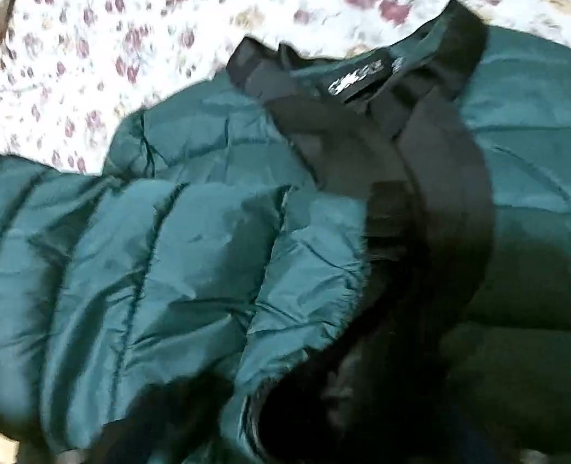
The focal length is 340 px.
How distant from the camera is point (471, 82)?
160 mm

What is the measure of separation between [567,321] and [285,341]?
11.5cm

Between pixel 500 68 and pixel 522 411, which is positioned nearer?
pixel 522 411

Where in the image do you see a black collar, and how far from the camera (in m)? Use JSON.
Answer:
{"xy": [406, 70], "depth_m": 0.173}

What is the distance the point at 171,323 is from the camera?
0.401 ft

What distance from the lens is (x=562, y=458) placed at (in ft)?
0.224

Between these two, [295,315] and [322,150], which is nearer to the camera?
[295,315]

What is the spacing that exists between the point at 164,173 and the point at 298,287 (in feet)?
0.551

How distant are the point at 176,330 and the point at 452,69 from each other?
0.645 ft

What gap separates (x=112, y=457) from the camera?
0.063 metres

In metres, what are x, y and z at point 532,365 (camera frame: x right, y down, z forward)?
(0.093, 0.045, 0.094)

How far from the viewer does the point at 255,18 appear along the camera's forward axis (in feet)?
0.814

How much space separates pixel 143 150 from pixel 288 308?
7.80 inches

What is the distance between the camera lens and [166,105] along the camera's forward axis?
0.245 metres

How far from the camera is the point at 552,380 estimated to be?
0.087 m

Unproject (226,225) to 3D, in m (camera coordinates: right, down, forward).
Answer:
(-0.024, -0.003, 0.136)

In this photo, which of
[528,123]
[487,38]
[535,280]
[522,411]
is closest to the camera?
[522,411]

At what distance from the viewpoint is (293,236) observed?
0.135m
